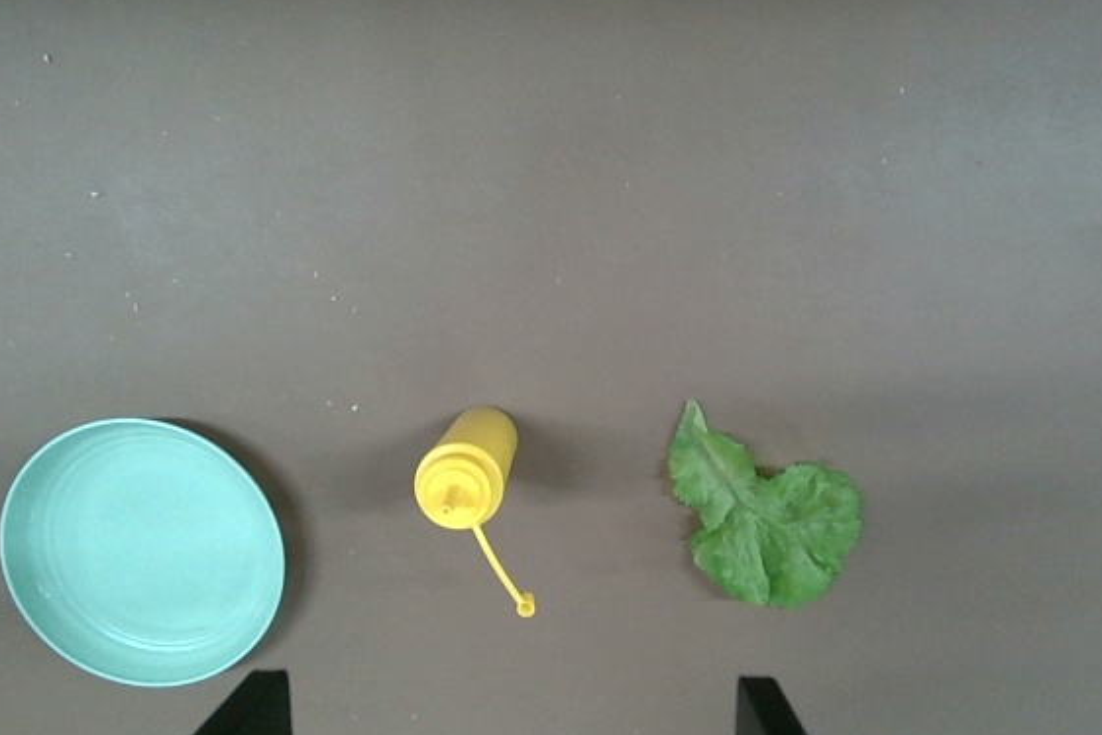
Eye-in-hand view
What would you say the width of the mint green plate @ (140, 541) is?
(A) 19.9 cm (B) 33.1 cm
(A) 19.9 cm
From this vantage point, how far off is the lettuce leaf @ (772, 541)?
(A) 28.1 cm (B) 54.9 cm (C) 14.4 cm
(B) 54.9 cm
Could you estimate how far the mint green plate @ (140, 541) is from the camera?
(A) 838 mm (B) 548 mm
(B) 548 mm
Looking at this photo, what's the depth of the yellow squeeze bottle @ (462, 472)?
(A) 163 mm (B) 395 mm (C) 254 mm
(B) 395 mm
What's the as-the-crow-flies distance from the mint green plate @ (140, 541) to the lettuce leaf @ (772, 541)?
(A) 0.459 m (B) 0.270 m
(A) 0.459 m
